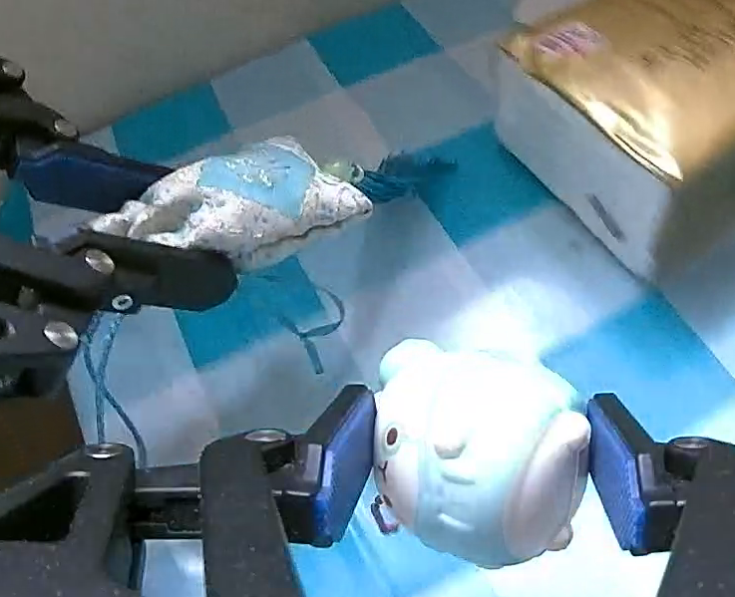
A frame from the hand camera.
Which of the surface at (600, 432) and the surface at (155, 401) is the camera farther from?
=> surface at (155, 401)
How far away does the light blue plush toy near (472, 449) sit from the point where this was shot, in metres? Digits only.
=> 0.123
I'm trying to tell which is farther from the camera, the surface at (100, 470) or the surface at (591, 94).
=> surface at (591, 94)
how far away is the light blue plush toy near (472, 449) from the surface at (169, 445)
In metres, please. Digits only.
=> 0.172
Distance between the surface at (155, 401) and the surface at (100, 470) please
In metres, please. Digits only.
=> 0.194
